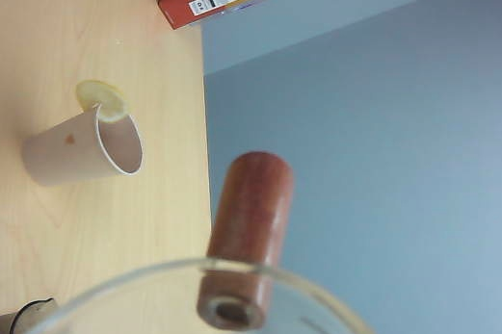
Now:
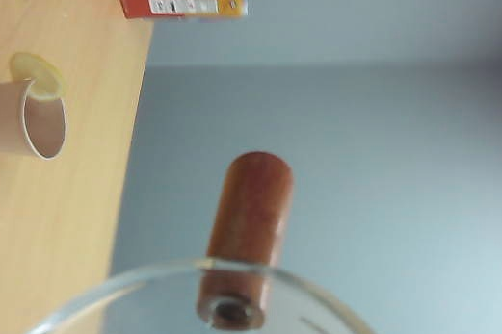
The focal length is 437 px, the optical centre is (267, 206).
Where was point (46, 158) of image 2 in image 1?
[131, 173]
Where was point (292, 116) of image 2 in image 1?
[359, 78]
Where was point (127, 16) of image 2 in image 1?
[174, 27]
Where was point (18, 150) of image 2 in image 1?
[105, 173]
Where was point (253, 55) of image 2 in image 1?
[305, 28]
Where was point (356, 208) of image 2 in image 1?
[452, 153]
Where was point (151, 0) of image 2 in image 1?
[191, 3]
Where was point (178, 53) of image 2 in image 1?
[233, 50]
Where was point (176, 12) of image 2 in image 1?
[217, 6]
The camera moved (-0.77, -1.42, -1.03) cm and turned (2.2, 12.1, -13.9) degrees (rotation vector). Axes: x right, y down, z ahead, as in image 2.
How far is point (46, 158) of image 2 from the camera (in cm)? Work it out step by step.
Same point in image 1: (131, 173)
Lens distortion: small
Without the rotation = (131, 173) rotated by (-2.2, -12.1, 13.9) degrees = (34, 141)
Disparity in y = 141 - 158 = -17 px
Pixels from centre = 141 - 206 = -65 px
Depth = (focal length * move down - pixels from centre * move ahead) / disparity = (437 * (-1.42) - (-65) * (-1.03)) / (-17) = (-620.54 - 66.95) / (-17) = -687.49 / (-17) = 40.4 cm
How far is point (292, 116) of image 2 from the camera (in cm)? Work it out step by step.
Same point in image 1: (359, 78)
Lens distortion: small
Without the rotation = (359, 78) rotated by (-2.2, -12.1, 13.9) degrees = (291, 113)
Disparity in y = 113 - 116 = -3 px, too small to triangulate
Estimated depth ≈ 224.6 cm
